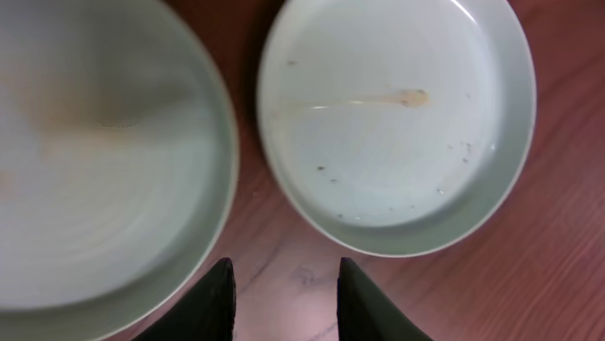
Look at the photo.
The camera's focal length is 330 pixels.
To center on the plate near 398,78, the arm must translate right.
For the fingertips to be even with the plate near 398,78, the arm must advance 14 cm.
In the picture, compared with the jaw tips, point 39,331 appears lower.
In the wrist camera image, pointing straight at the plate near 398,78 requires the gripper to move up.
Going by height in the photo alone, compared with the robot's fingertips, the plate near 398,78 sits higher.
